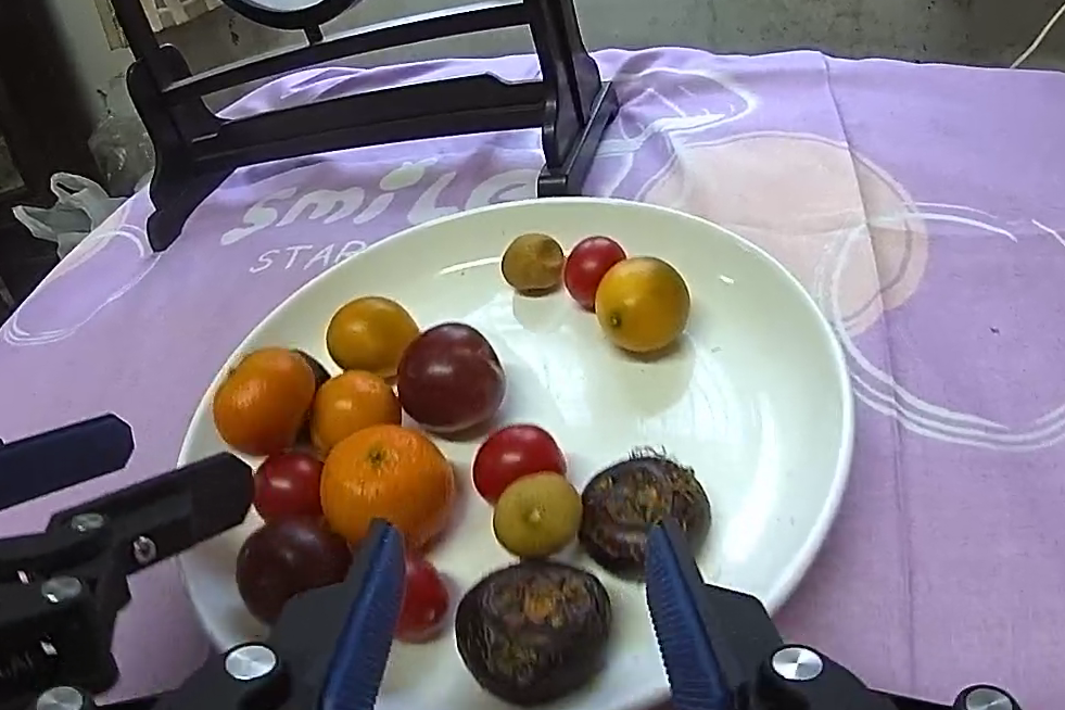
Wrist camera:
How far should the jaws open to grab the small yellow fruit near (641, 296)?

Something like 3.7 centimeters.

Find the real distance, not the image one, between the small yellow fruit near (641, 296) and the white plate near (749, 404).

It's about 5.8 centimeters.

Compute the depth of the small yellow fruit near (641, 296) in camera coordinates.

Depth: 25.3 centimeters.

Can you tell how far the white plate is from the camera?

Looks like 23.9 centimeters.

